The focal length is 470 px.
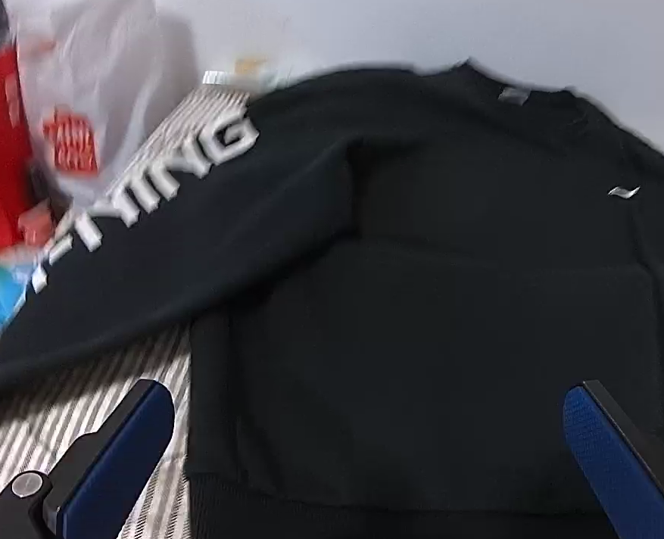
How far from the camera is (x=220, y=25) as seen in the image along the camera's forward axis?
55.6 centimetres

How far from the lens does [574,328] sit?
30.1 cm

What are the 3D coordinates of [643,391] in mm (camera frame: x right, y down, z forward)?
(210, 87, 258)

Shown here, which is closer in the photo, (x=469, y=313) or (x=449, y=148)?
(x=469, y=313)

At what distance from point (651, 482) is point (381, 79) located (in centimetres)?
52.6

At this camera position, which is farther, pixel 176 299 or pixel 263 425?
pixel 176 299

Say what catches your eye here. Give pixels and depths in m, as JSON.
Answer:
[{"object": "white plastic bag", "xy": [104, 80], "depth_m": 0.489}]

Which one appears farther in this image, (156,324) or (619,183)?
(619,183)

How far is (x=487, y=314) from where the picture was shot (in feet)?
1.008

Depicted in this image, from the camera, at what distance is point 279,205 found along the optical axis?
0.362 meters

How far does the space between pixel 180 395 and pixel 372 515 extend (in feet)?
0.426

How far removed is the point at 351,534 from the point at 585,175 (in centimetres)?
48.2

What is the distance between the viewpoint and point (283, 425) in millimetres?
239

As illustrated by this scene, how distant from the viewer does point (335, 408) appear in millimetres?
250

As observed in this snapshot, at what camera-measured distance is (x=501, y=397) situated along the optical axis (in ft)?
0.850

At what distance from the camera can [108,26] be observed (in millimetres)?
459

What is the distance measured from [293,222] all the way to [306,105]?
201 millimetres

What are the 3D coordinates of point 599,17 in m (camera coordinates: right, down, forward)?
(0.350, -0.335, 0.476)
